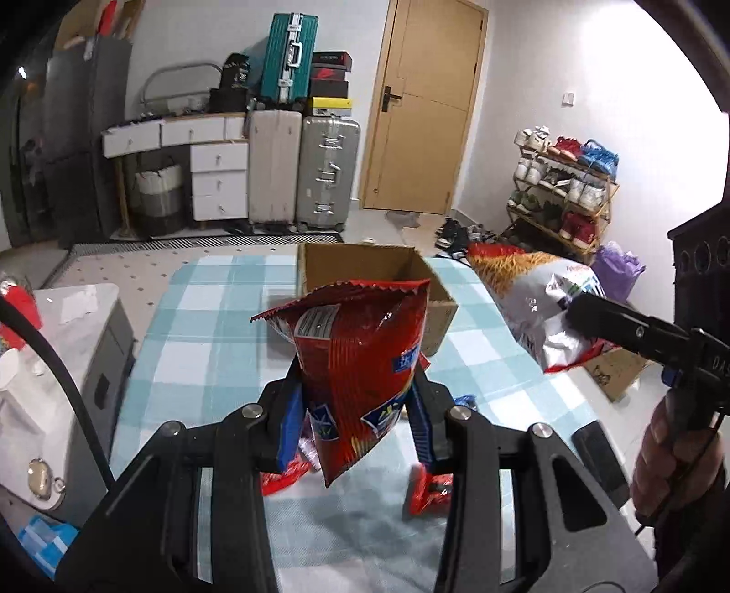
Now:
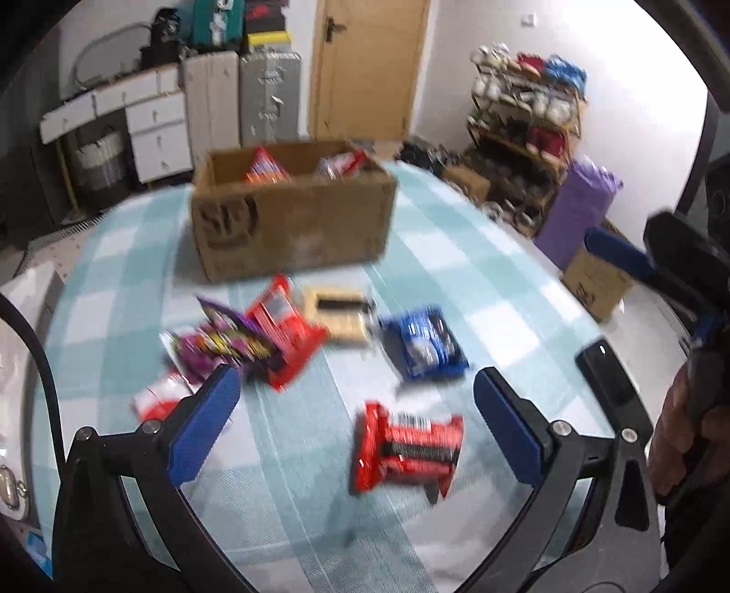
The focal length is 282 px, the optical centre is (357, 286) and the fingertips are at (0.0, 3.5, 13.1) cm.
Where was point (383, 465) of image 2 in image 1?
[430, 497]
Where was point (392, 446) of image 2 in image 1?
[437, 485]
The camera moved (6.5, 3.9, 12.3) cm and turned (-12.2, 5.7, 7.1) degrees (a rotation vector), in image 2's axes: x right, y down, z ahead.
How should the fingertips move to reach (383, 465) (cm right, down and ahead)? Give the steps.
Same point in image 1: (430, 497)
Lens distortion: too large to triangulate
Depth by eye ≈ 16.7 cm
Right of the camera ≈ 1.8 cm
Down from the camera ≈ 12.6 cm
Offset = (right, down, depth) − fingertips = (1.8, 12.6, 16.7) − (0.0, 3.5, 13.1) = (1.8, 9.1, 3.6) cm
Between the fingers? no
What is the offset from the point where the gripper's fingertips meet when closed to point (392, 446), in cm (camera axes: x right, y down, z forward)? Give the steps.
Same point in image 1: (437, 485)
Lens distortion: too large to triangulate
Depth by eye ≈ 17.0 cm
Right of the camera ≈ 2.4 cm
Down from the camera ≈ 11.0 cm
Offset = (right, down, depth) − fingertips = (2.4, 11.0, 17.0) − (0.0, 3.5, 13.1) = (2.4, 7.5, 3.9) cm
Between the fingers? no
